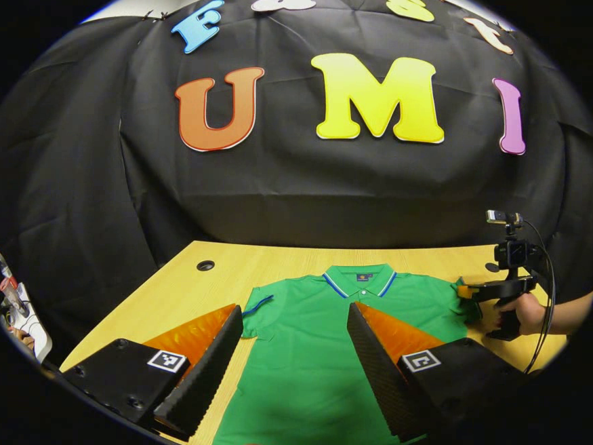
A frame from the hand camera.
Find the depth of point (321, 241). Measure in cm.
62.9 cm.
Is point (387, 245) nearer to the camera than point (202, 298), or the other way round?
Point (202, 298).
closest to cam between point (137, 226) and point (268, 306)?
Point (268, 306).
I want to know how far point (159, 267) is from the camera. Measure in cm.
76.6 cm.
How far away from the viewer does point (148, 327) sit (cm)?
33.0 cm.
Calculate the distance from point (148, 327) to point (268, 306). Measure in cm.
28.0 cm.
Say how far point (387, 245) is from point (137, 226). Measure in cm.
87.0 cm.
